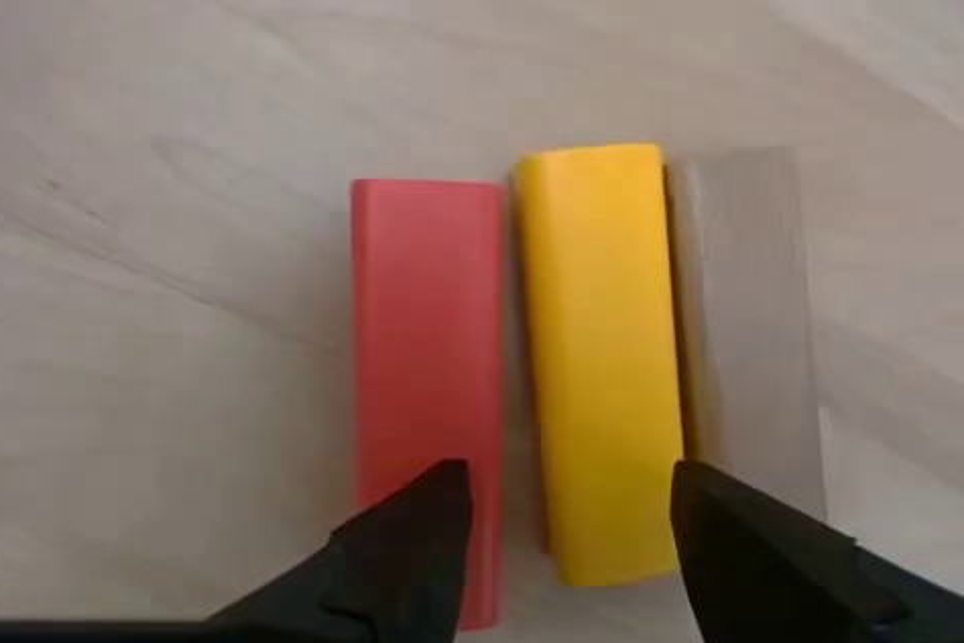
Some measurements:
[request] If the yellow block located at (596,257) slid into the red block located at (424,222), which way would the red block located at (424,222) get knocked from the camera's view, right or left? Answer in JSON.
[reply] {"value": "left"}
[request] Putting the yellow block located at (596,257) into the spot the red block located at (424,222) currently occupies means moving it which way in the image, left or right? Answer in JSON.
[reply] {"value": "left"}
